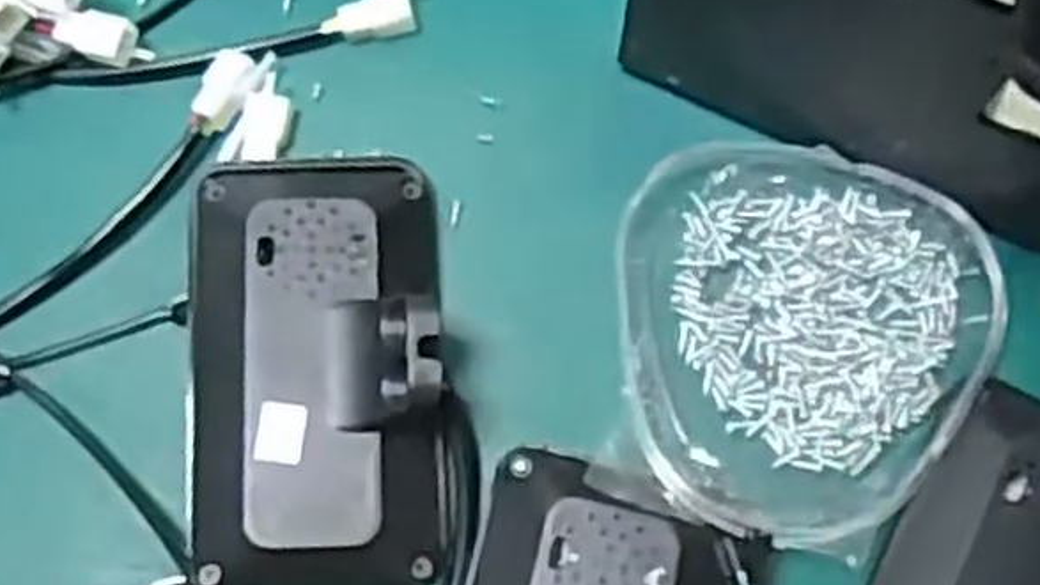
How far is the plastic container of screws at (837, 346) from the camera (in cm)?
47.6
